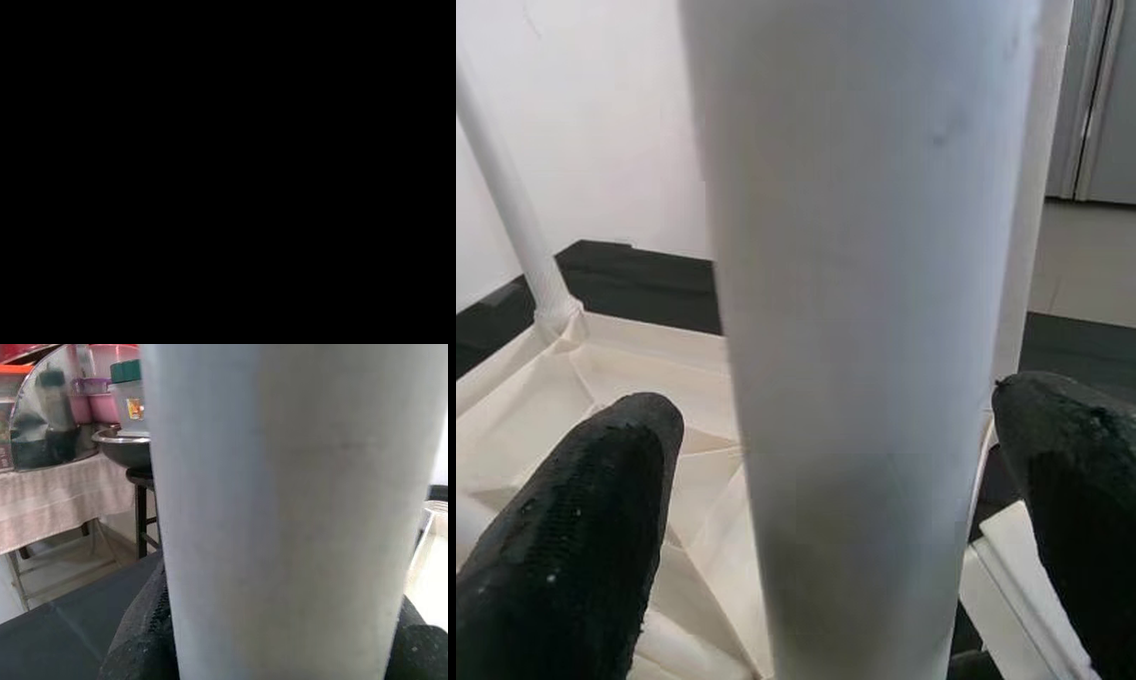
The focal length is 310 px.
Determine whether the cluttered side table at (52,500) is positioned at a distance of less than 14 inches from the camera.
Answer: nope
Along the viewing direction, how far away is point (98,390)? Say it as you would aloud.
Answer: twenty-nine inches
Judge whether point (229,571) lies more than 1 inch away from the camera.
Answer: yep
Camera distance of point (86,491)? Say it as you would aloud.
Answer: thirty-one inches
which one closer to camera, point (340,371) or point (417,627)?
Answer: point (340,371)
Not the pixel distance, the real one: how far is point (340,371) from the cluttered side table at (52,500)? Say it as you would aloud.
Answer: thirty-two inches
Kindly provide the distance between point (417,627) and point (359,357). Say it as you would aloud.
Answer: two inches
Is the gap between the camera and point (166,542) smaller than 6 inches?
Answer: yep
